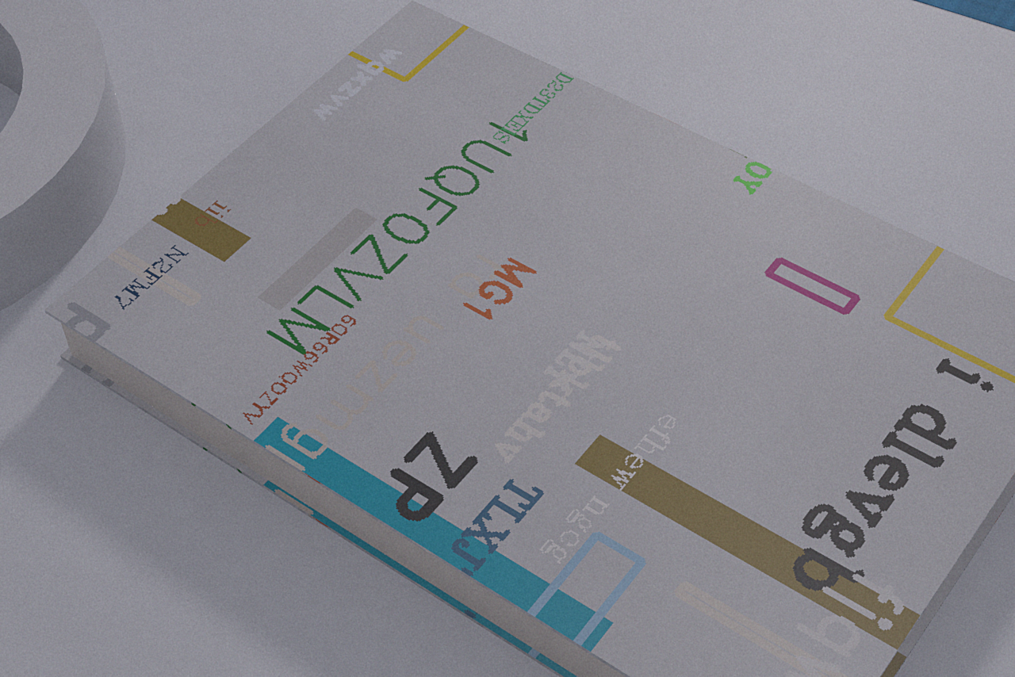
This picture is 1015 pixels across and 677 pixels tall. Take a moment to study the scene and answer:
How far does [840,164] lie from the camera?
397 millimetres

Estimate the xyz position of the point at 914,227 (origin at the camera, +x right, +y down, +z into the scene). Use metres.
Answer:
(0.092, -0.025, 0.383)

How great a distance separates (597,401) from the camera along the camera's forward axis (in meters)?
0.333

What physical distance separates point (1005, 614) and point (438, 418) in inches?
4.47

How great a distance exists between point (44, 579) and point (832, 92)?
217 millimetres

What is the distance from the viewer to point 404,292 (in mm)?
352

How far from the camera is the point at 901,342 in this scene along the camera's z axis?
341 millimetres

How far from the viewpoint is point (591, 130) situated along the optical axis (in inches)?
15.06

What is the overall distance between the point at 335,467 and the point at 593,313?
63 millimetres

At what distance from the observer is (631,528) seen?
314 millimetres

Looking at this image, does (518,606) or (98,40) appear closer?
(518,606)

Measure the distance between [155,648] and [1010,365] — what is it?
17.5 centimetres

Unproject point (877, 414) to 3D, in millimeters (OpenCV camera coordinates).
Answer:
(72, 15, 330)

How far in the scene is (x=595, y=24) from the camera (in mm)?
431

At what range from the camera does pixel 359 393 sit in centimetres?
33.5

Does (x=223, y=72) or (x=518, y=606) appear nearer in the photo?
(x=518, y=606)

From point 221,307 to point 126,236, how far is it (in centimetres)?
4.8

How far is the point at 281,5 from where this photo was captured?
43.8cm

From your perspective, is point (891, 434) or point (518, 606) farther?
point (891, 434)

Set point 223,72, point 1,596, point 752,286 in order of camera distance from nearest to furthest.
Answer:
point 1,596 < point 752,286 < point 223,72

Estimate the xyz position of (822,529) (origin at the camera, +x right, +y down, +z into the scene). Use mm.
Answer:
(58, 35, 313)

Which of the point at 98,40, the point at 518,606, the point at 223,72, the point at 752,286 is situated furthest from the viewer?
the point at 223,72
